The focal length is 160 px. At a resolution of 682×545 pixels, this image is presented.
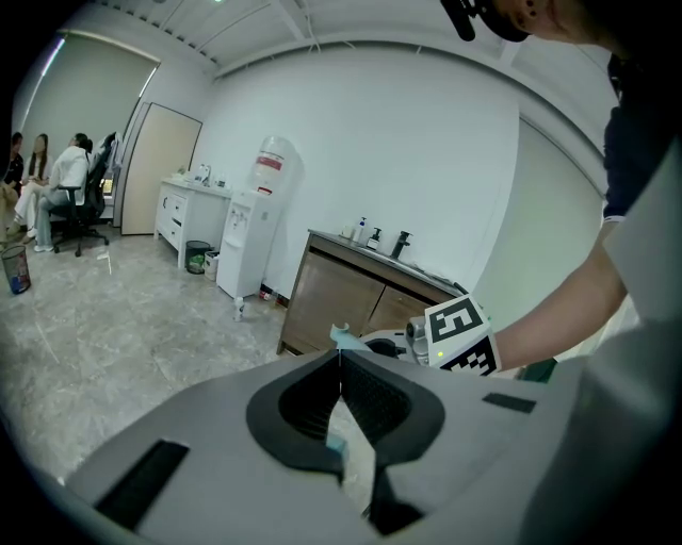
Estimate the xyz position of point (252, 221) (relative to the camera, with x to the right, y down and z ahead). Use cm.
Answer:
(-62.7, -35.1, 104.1)

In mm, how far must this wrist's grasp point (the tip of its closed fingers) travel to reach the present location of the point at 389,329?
641

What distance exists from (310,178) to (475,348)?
136.1 centimetres

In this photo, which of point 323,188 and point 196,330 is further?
point 323,188

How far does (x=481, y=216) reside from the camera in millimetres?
846

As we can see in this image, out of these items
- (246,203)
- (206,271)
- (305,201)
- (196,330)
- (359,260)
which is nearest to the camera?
(359,260)

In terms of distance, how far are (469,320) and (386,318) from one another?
574 mm

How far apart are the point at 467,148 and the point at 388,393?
4.782 feet

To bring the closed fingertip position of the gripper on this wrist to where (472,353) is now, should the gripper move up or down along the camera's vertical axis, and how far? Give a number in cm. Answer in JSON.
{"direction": "down", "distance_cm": 2.2}

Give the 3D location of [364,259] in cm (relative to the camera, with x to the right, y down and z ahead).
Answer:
(10.2, -4.8, 65.2)

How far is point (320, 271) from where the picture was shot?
0.723 metres

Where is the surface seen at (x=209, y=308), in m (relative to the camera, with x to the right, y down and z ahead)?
(-0.975, 0.280, 0.995)

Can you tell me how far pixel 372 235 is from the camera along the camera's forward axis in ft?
3.435

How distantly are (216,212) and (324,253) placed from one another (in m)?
1.474

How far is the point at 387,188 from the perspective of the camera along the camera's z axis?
1008mm

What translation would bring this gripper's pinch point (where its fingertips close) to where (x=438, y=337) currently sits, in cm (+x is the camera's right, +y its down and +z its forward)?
(9.1, 1.4, 3.1)

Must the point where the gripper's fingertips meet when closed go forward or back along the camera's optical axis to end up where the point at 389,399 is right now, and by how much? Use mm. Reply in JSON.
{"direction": "back", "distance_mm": 50}

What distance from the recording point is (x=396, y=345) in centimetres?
19.7

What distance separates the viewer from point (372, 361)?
3.31 inches

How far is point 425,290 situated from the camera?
599 millimetres

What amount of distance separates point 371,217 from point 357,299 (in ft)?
2.090

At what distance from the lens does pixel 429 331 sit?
15.8 centimetres

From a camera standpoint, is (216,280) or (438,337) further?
(216,280)

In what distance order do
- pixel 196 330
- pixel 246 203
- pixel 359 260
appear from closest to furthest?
pixel 359 260 < pixel 196 330 < pixel 246 203

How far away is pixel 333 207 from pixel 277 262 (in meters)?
0.668

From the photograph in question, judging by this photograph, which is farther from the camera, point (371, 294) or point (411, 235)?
point (411, 235)

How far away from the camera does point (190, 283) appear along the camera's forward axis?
112.4cm
